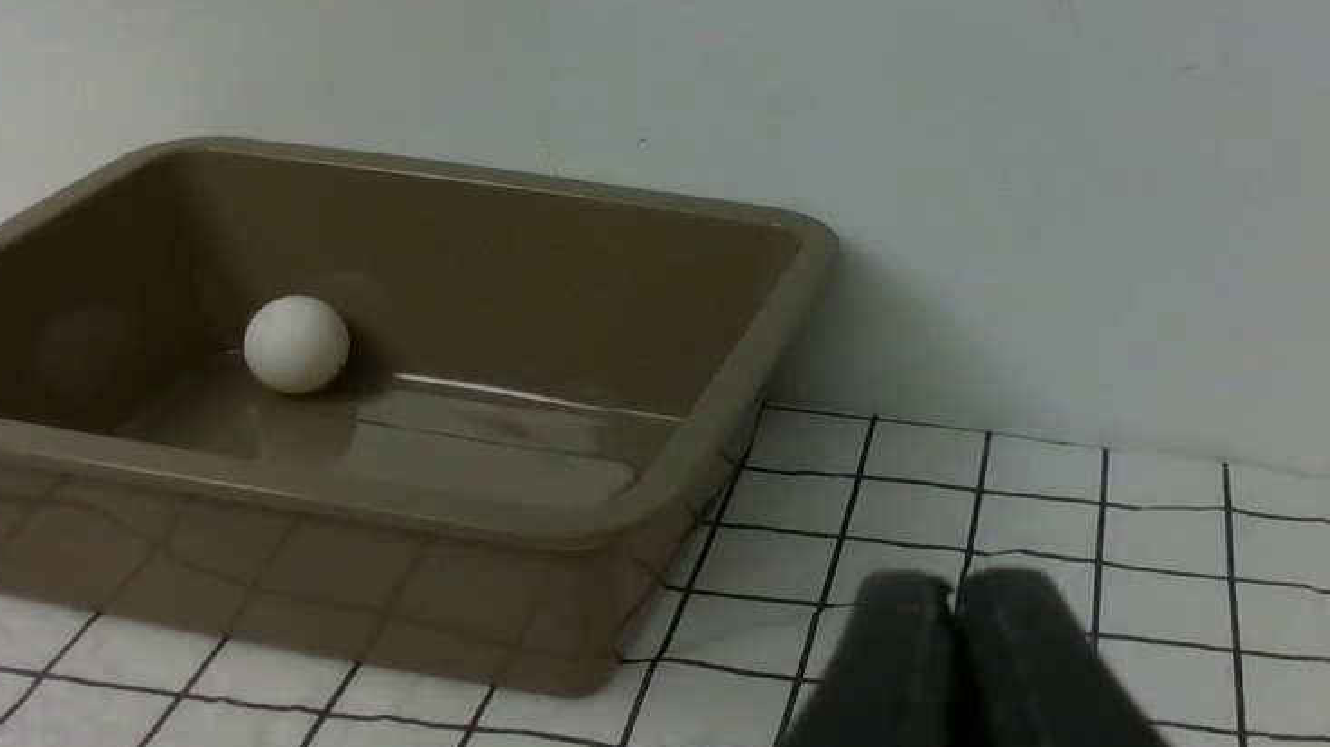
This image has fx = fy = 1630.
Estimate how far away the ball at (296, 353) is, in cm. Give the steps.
Real size ≈ 4.1 cm
Edges: (296, 296), (296, 394)
Size in pixels = 394 − 296 = 98 px
Distance = focal length × real size ÷ size in pixels = 1630 × 4.1 ÷ 98 = 68.2 cm
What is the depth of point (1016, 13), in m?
0.605
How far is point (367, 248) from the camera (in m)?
0.693
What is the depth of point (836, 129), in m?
0.643
